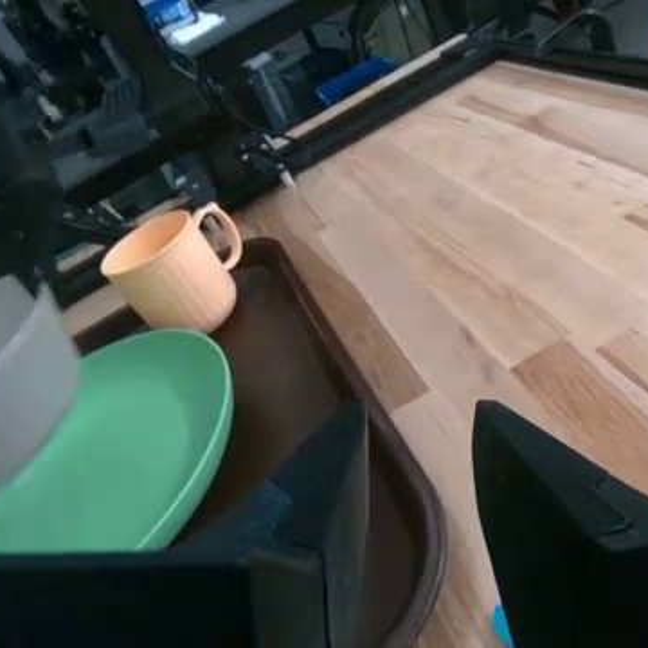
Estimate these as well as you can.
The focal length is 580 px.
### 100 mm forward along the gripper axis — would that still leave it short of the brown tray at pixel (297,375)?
Yes

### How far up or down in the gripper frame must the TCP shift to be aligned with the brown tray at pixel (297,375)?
Down 125 mm

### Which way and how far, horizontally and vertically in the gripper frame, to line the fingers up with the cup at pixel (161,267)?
Left 169 mm, down 62 mm

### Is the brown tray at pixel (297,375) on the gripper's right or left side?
Left

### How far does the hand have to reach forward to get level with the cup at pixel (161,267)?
351 mm

